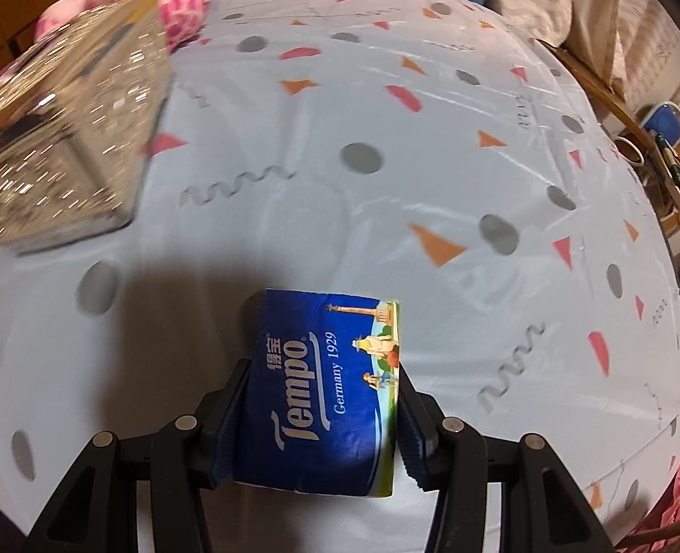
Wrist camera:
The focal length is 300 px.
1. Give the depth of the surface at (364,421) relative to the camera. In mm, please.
86 millimeters.
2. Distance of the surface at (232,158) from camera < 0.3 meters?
Yes.
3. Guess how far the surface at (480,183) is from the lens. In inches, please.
7.3 inches.
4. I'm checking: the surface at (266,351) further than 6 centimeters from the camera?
Yes.
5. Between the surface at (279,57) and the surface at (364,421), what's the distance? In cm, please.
29.1 centimeters.
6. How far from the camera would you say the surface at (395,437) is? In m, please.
0.087 meters.
